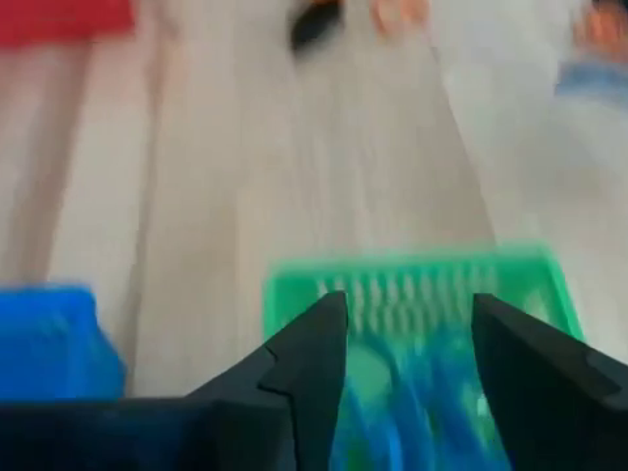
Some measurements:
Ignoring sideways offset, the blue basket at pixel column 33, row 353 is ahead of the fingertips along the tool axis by 5.4cm.
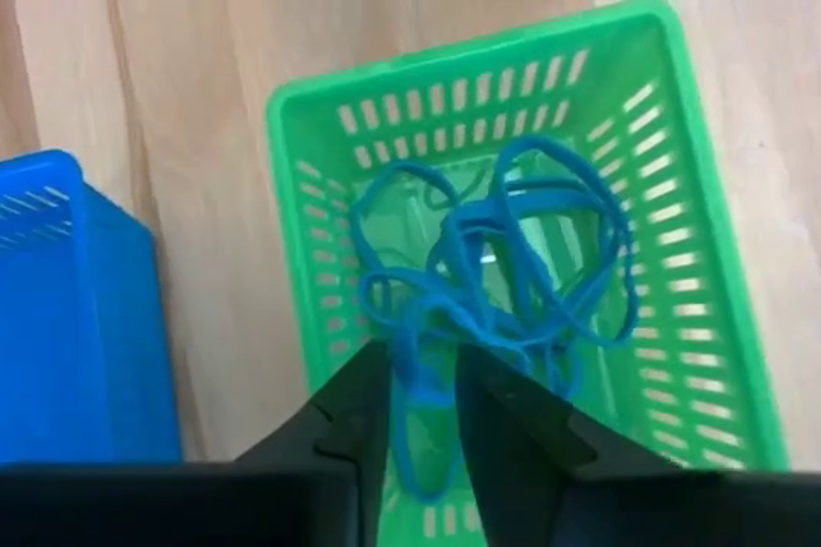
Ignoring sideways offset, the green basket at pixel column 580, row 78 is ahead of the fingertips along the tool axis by 6.5cm.
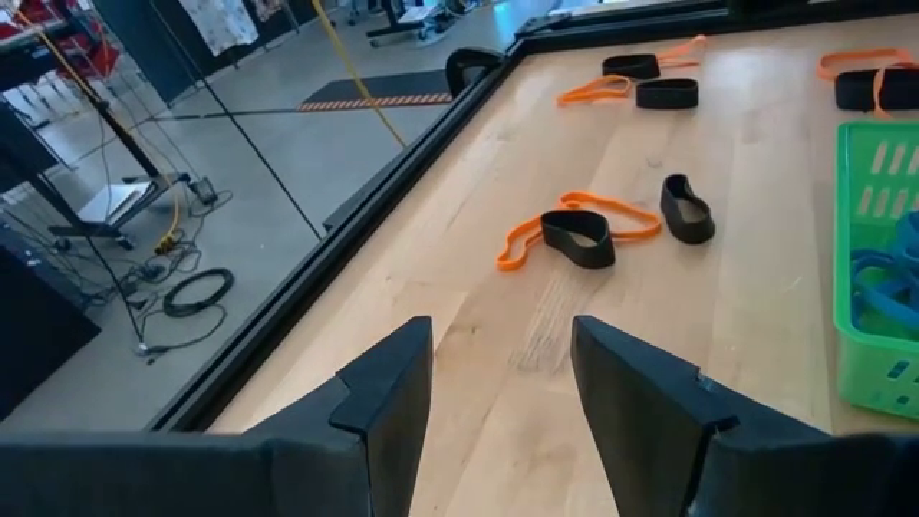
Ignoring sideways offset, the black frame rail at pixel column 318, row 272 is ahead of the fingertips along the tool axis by 22.5cm.
